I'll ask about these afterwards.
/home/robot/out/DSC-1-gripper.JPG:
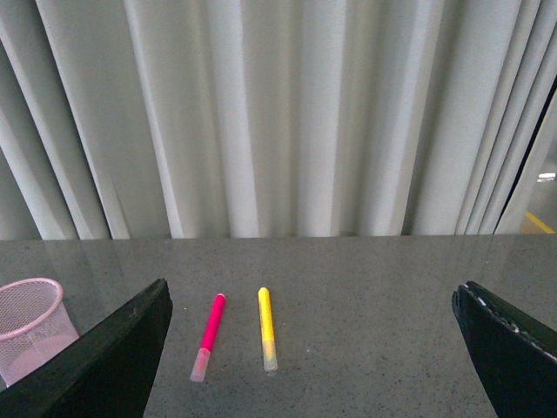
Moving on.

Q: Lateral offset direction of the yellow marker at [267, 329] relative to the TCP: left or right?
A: Easy: left.
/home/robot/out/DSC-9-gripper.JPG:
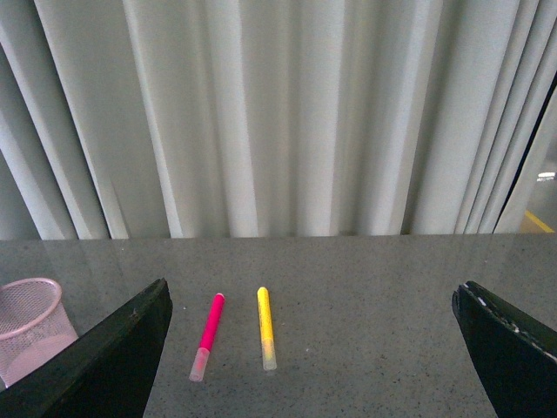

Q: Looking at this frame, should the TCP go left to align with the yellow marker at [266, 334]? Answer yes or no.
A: Yes.
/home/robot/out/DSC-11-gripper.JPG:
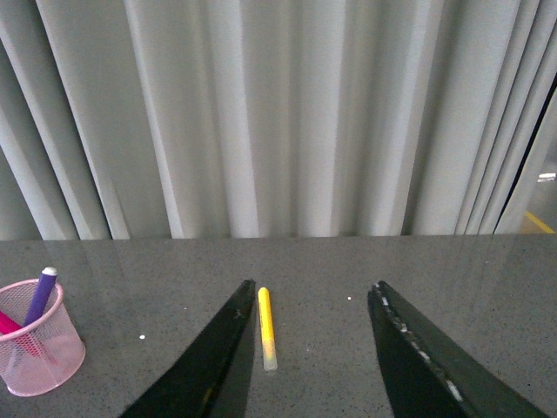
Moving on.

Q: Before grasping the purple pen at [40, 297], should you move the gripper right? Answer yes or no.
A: No.
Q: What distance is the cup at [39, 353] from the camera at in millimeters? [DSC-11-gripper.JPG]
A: Its depth is about 365 millimeters.
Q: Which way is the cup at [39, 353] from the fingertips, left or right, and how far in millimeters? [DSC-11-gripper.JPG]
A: 263 millimeters left, more or less.
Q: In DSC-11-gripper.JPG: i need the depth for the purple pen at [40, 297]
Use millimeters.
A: It's about 389 millimeters away.
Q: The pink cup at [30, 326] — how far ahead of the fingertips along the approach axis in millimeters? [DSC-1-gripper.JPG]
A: About 162 millimeters, forward only.
